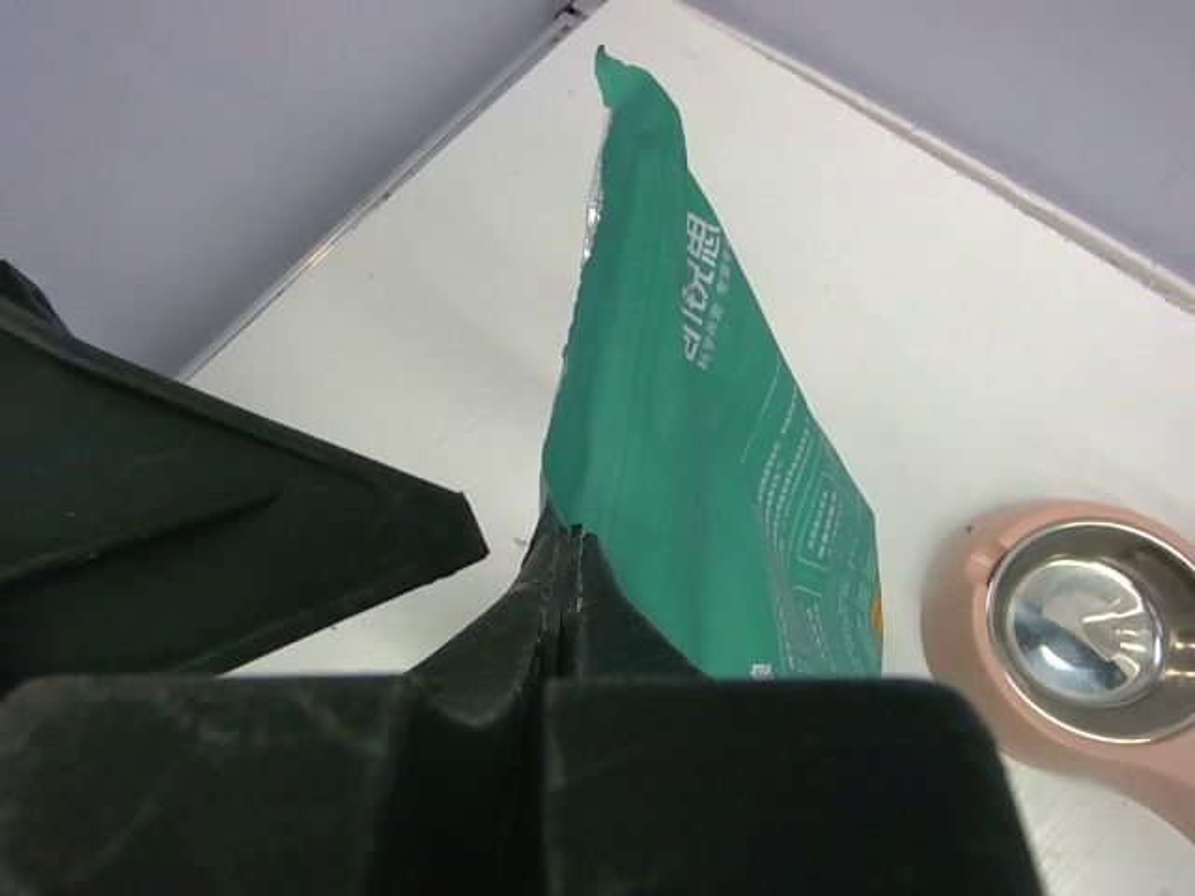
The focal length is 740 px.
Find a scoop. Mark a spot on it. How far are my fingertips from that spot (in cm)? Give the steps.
Where the fingertips would meet: at (572, 549), depth ~ 14.9 cm
Scoop: at (1059, 607), depth ~ 42.4 cm
Ahead = object depth - fingertip depth = 42.4 - 14.9 = 27.5 cm
Right of the fingertips ~ 27.3 cm
Down from the fingertips ~ 7.1 cm
Total distance = sqrt(ahead**2 + right**2 + down**2) = sqrt(27.5**2 + 27.3**2 + 7.1**2) = 39.4 cm
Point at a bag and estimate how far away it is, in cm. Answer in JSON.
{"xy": [686, 448], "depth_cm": 17.3}
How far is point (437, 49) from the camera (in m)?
0.63
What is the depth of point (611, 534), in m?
0.15
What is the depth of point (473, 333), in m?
0.56
